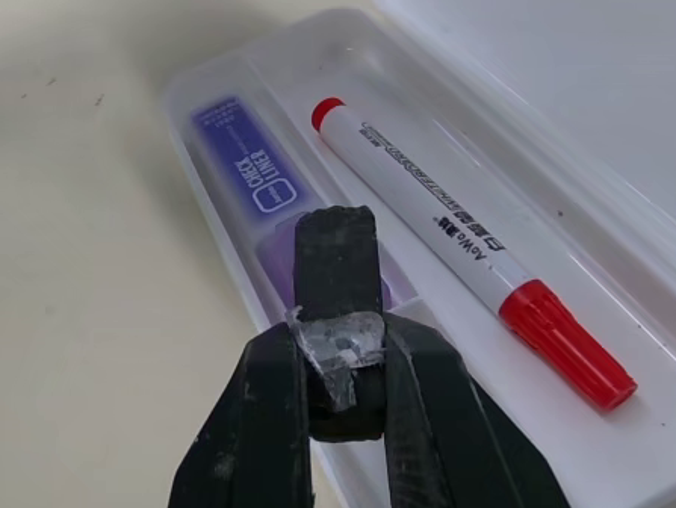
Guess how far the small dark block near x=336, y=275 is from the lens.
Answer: The range from the camera to the small dark block near x=336, y=275 is 101 millimeters.
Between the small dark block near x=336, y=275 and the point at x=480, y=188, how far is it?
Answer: The vector from the point at x=480, y=188 to the small dark block near x=336, y=275 has a length of 100 millimeters.
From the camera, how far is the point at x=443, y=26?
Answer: Looking through the camera, the point at x=443, y=26 is about 214 millimeters away.
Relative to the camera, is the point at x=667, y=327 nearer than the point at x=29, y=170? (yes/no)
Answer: Yes
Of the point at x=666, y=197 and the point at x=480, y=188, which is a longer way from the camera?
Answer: Of the point at x=666, y=197 and the point at x=480, y=188, the one with the larger depth is the point at x=480, y=188.
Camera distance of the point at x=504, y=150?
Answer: The point at x=504, y=150 lies at roughly 191 millimeters from the camera.
